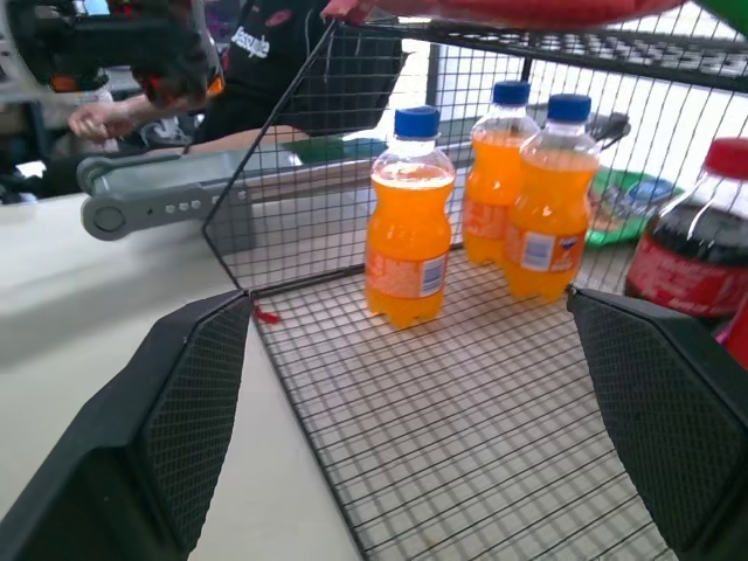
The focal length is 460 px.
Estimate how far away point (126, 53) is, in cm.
30.0
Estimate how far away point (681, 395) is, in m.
0.066
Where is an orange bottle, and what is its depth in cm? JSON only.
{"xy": [409, 236], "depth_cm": 31.3}
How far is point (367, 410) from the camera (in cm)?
29.3
